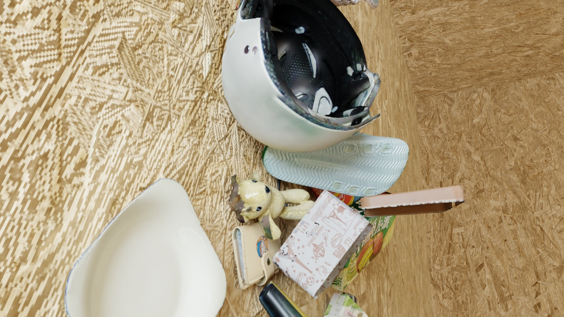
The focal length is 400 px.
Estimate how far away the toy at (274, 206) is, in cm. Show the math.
Edge pixels: (231, 177), (312, 206)
Actual size ≈ 12.1 cm
Size in pixels = √((312 - 231)² + (206 - 177)²) = 86 px
Distance = focal length · actual size / size in pixels = 400 · 12.1 / 86 = 56.3 cm
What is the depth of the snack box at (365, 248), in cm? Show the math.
Edge pixels: (360, 197), (341, 291)
Actual size ≈ 19.4 cm
Size in pixels = √((360 - 341)² + (291 - 197)²) = 96 px
Distance = focal length · actual size / size in pixels = 400 · 19.4 / 96 = 80.8 cm
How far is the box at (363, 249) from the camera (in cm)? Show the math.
Edge pixels: (311, 293), (456, 186)
Actual size ≈ 27.2 cm
Size in pixels = √((456 - 311)² + (293 - 186)²) = 180 px
Distance = focal length · actual size / size in pixels = 400 · 27.2 / 180 = 60.4 cm
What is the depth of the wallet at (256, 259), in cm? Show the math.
Edge pixels: (257, 222), (257, 285)
Actual size ≈ 8.9 cm
Size in pixels = 285 - 222 = 63 px
Distance = focal length · actual size / size in pixels = 400 · 8.9 / 63 = 56.5 cm
